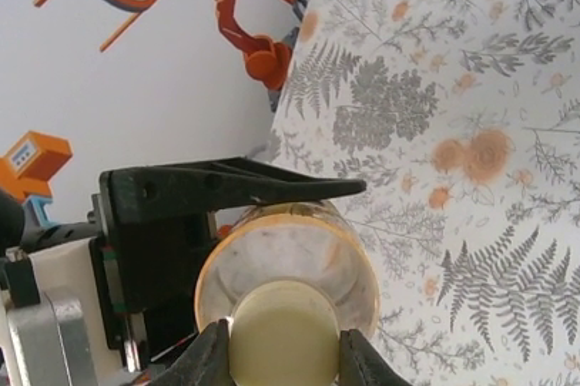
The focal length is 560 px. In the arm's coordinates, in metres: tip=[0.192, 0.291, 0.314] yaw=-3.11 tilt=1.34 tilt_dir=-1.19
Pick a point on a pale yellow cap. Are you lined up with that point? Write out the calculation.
Pale yellow cap: pixel (282, 351)
Spot straight below the gripper: (286, 336)
Offset right in the image ≈ 0.004 m
Offset up in the image ≈ -0.005 m
Image right, in the arm's axes = (cos(yaw), sin(yaw)) = (cos(-3.11), sin(-3.11)) = (-1.000, -0.032)
Image up, in the arm's axes = (-sin(yaw), cos(yaw)) = (0.032, -1.000)
Move = offset right · image right + offset up · image up = 0.004 · (-1.000, -0.032) + (-0.005) · (0.032, -1.000) = (-0.004, 0.005) m
Target = tip + move = (0.192, 0.291) + (-0.004, 0.005) = (0.188, 0.296) m
Distance to move = √((-0.004)² + 0.005²) = 0.006 m
Lined up (within 0.02 m)? 0.006 < 0.02, so yes
